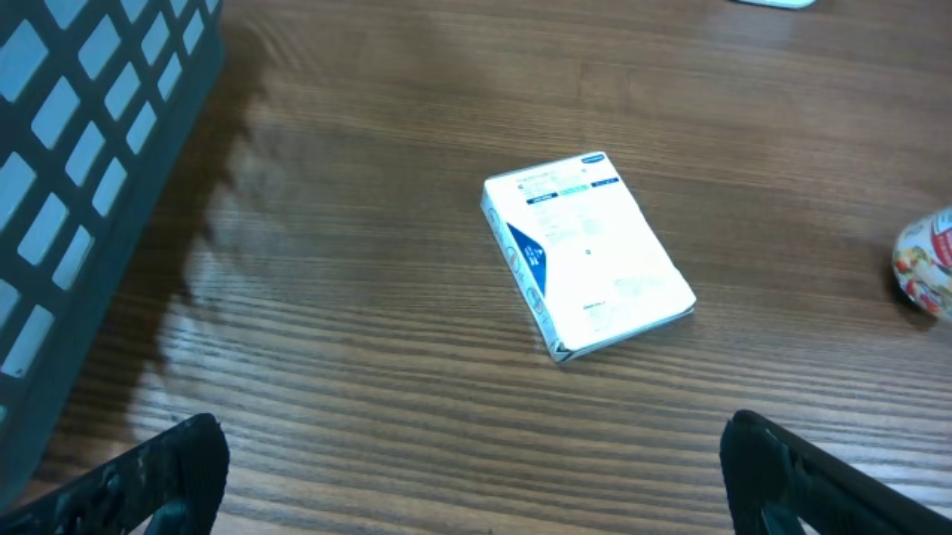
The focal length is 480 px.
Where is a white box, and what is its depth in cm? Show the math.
Pixel: (603, 284)
Opposite edges: (517, 280), (644, 219)
Size in pixels = √((644 - 517)² + (280 - 219)²) = 141 px
True size ≈ 8.0 cm
Distance = focal length × true size / size in pixels = 480 × 8.0 / 141 = 27.2 cm
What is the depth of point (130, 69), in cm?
20.9
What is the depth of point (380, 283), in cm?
26.3
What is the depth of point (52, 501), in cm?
6.2
